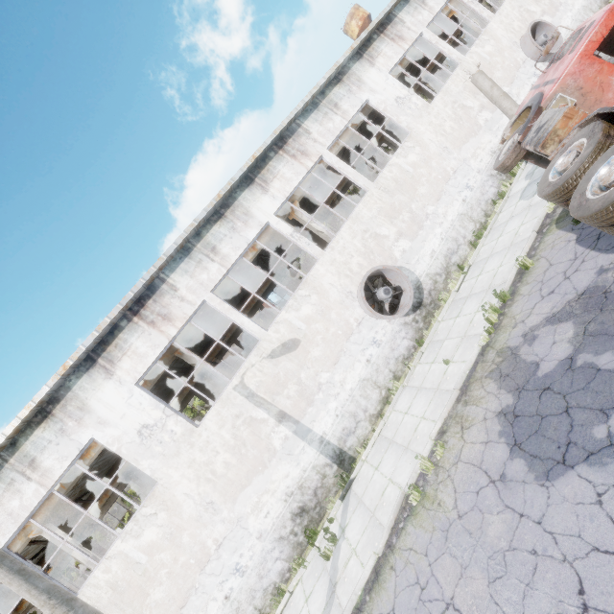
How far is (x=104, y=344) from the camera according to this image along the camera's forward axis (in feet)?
34.8

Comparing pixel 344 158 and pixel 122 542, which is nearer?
pixel 122 542

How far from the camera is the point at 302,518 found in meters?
10.6

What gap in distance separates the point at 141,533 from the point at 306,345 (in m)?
8.01

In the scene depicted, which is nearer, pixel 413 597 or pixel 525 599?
pixel 525 599

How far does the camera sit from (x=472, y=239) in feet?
46.3

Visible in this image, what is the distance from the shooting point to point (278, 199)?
42.1 ft

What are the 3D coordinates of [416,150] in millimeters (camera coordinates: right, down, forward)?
(5219, -7453, 14586)

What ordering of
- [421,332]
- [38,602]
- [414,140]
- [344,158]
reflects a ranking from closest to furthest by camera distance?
1. [38,602]
2. [421,332]
3. [414,140]
4. [344,158]

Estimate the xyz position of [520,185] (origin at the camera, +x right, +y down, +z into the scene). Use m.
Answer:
(9.46, -5.38, 13.61)

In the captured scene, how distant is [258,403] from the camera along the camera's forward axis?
11.1 meters

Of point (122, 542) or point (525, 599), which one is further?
point (122, 542)

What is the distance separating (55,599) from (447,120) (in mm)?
20973

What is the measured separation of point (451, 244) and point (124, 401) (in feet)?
47.5

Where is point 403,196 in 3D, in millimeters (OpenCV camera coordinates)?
(4377, -5031, 13938)

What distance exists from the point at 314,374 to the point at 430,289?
6243 millimetres

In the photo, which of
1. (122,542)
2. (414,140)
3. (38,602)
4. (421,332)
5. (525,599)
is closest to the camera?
(525,599)

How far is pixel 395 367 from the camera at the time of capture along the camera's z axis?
1226 cm

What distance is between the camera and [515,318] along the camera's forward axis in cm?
830

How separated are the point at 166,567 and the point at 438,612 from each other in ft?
28.0

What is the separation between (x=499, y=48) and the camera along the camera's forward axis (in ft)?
55.6

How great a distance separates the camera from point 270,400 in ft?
36.7

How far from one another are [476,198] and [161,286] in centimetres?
1452
